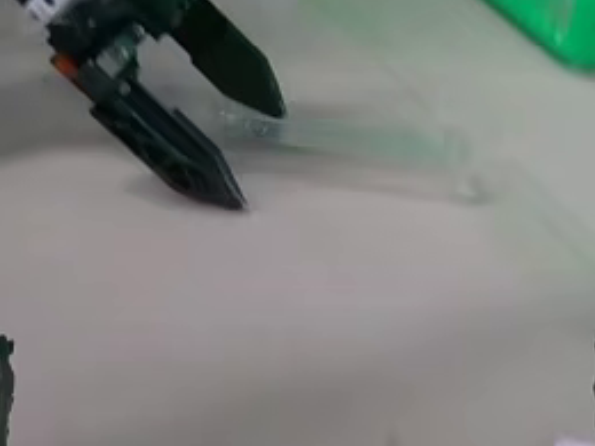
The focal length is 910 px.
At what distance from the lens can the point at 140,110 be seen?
0.35m

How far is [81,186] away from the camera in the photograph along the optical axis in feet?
1.18

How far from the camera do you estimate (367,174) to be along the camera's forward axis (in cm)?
39.8

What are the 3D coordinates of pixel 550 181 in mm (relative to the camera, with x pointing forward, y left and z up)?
(423, -113, 18)

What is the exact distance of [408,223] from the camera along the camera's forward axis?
1.235ft

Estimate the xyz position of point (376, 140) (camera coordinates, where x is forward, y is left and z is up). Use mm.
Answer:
(422, -35, 37)

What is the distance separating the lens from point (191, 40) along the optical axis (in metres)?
0.39

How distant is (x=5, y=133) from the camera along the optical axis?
14.82 inches

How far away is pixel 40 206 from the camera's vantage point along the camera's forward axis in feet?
1.13

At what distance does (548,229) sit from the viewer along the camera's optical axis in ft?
1.29

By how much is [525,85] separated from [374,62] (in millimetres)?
81

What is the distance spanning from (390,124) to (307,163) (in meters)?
0.06

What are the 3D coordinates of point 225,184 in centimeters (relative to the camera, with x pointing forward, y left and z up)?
(36.0, 2.9, 1.5)

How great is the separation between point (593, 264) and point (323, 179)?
0.12m

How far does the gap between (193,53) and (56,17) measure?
6.9 centimetres

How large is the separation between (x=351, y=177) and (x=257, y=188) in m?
0.04

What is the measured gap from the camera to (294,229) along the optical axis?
35.8 cm
